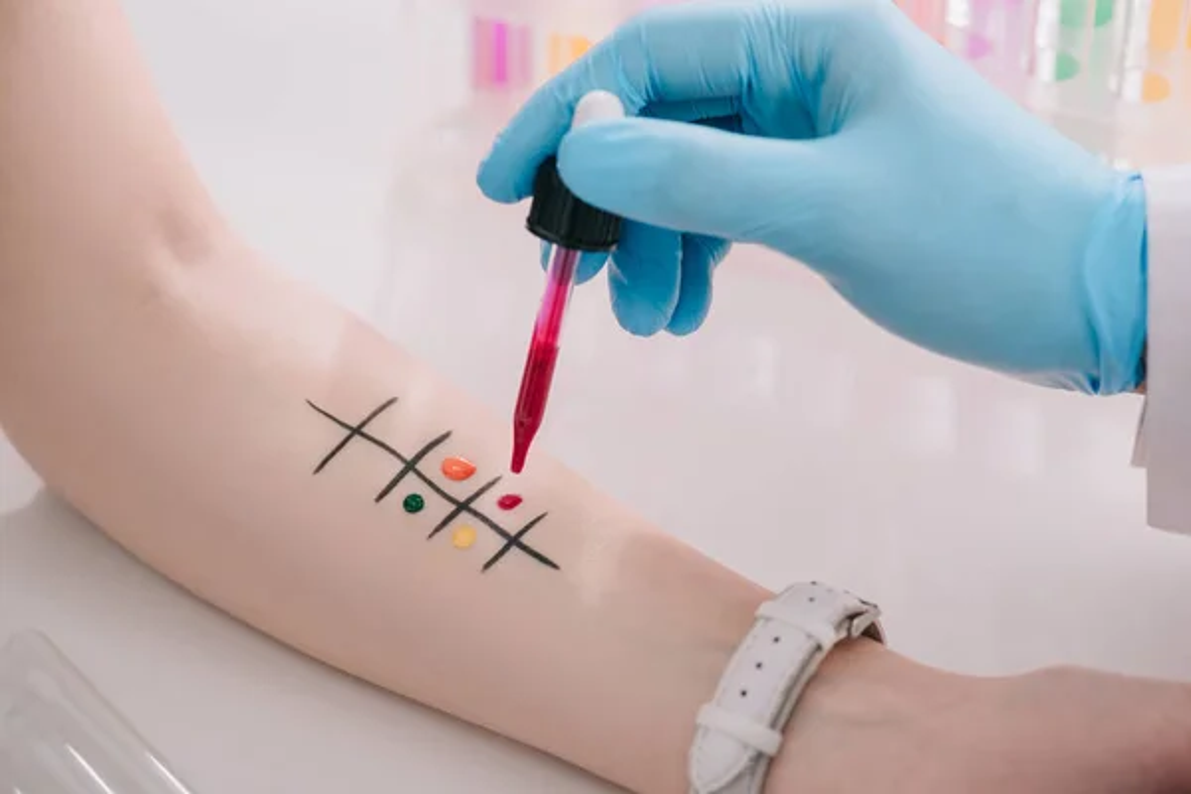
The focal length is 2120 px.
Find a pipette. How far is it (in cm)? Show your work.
Location: (566, 243)
Opposite edges: (519, 473), (594, 92)
Size in pixels = √((594 - 519)² + (473 - 92)²) = 388 px
Real size ≈ 9.3 cm
Distance from the camera = focal length · real size / size in pixels = 2120 · 9.3 / 388 = 50.8 cm
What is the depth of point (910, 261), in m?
0.498
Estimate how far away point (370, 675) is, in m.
0.553
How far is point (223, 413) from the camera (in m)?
0.563
